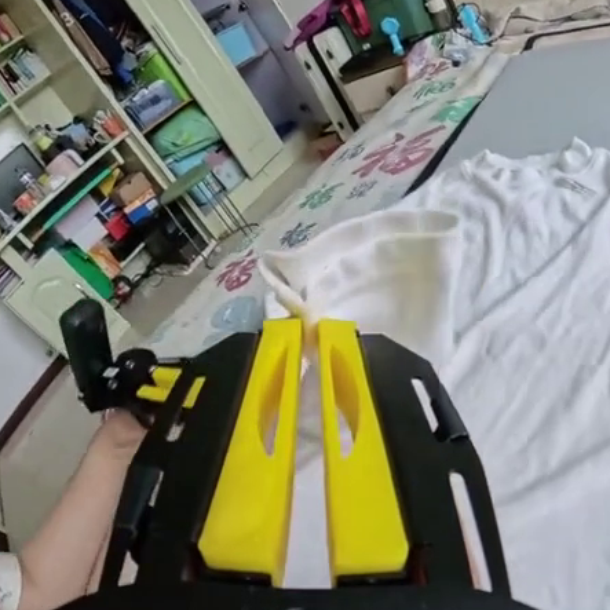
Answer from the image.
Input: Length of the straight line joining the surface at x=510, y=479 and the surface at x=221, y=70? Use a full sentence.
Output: The surface at x=510, y=479 and the surface at x=221, y=70 sit about 3.078 metres from each other.
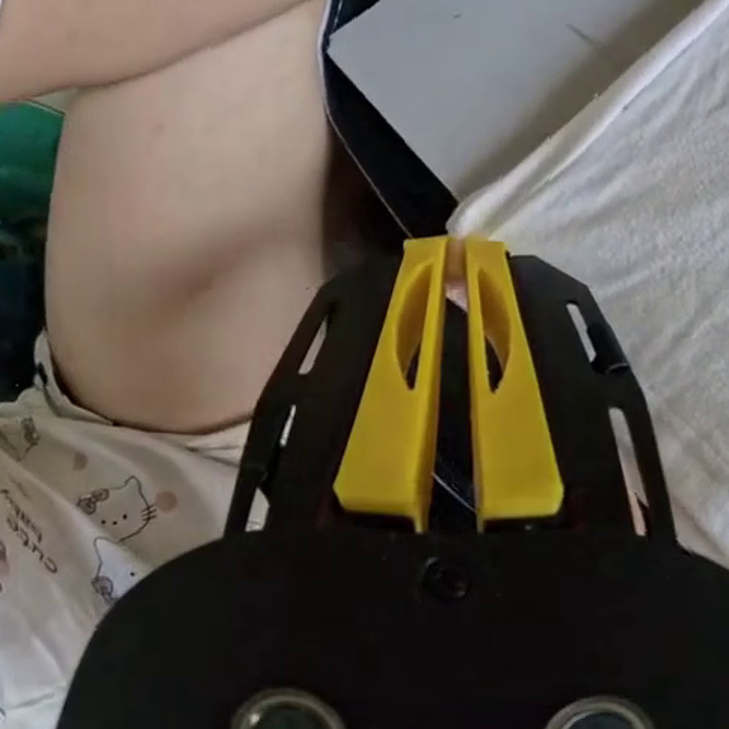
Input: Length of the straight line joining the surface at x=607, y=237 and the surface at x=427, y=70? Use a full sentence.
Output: The surface at x=607, y=237 and the surface at x=427, y=70 sit about 0.126 metres from each other.
